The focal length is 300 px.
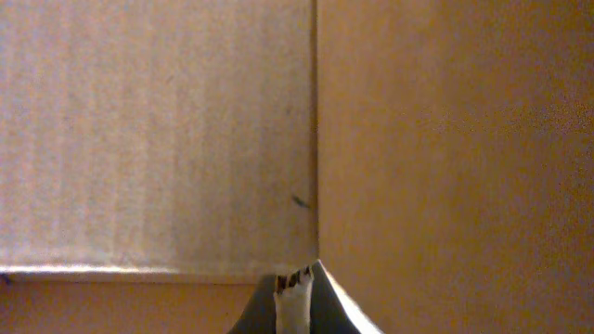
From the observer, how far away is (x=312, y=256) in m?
0.13

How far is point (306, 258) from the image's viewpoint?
12.7 cm

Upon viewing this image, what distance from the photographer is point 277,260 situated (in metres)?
0.13
